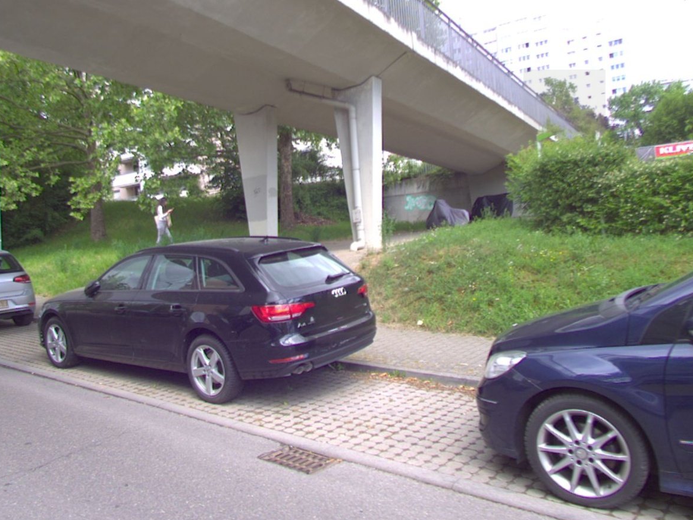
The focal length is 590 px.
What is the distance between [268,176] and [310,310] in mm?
9949

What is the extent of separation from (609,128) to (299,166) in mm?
21888

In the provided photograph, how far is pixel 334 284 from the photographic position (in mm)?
5570

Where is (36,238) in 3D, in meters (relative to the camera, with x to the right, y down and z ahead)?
(-14.92, -0.97, 27.39)

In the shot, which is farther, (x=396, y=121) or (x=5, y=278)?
(x=396, y=121)

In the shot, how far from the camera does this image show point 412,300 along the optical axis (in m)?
8.95

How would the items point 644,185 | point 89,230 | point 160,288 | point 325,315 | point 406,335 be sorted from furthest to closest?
point 89,230, point 644,185, point 406,335, point 160,288, point 325,315

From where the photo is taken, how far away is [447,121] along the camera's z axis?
18197mm

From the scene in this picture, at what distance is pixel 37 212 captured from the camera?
27849mm

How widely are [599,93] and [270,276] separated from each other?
680 centimetres

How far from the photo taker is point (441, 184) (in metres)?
34.1

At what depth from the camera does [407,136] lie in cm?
2116

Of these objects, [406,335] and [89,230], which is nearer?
[406,335]

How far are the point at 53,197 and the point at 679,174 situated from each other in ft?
91.2

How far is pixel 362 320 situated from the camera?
5.75 meters

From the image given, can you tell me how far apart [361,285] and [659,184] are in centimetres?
530

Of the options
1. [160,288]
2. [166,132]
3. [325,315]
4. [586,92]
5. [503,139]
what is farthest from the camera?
[503,139]

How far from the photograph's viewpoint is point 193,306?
5.40m

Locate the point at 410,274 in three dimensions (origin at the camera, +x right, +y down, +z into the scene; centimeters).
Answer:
(101, 22, 960)

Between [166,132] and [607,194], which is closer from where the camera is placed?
[607,194]

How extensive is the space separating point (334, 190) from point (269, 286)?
3045cm

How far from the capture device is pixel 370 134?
1328 cm

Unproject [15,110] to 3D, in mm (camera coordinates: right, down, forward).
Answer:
(-16573, -7239, 28185)
